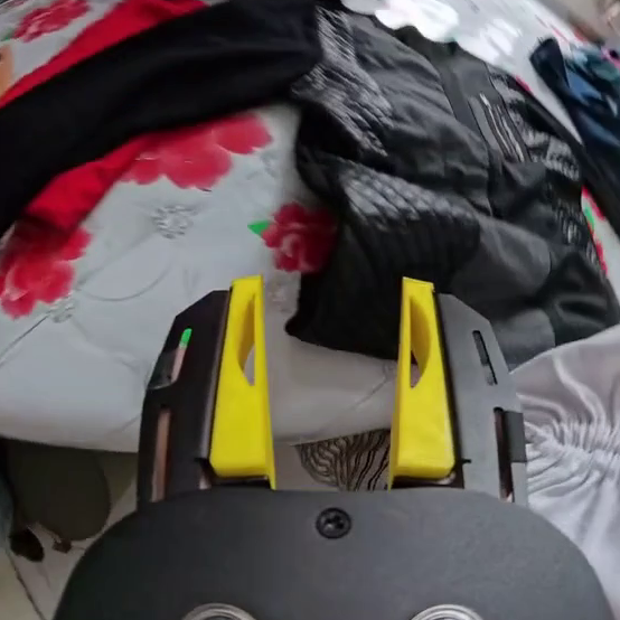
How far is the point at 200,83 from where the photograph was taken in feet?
0.847

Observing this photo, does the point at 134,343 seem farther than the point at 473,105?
No

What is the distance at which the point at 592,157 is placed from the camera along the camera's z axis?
465mm

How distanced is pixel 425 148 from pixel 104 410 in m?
0.411

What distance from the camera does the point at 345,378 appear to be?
0.255 meters

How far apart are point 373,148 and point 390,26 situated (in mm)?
366

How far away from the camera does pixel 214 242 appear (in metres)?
0.262

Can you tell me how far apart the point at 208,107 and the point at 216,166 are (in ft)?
0.219

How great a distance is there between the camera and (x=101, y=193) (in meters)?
0.240

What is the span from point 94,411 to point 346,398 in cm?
20.5

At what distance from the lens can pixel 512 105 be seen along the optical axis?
16.03 inches

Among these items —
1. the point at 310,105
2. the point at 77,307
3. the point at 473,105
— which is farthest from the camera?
the point at 473,105

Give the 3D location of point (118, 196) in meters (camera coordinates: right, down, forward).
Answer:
(-0.180, -0.099, 0.249)

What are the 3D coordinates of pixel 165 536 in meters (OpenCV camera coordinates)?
(-0.028, 0.043, 0.047)

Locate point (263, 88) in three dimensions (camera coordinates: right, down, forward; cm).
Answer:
(-5.5, -23.2, 28.1)

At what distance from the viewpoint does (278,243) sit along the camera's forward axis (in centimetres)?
27.4

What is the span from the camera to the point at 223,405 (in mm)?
76

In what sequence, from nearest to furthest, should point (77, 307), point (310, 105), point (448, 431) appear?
1. point (448, 431)
2. point (77, 307)
3. point (310, 105)

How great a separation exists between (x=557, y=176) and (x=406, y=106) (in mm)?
294

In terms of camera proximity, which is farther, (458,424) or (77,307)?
(77,307)

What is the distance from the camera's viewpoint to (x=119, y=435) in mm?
219

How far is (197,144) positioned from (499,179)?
372mm

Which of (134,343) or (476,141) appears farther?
(476,141)
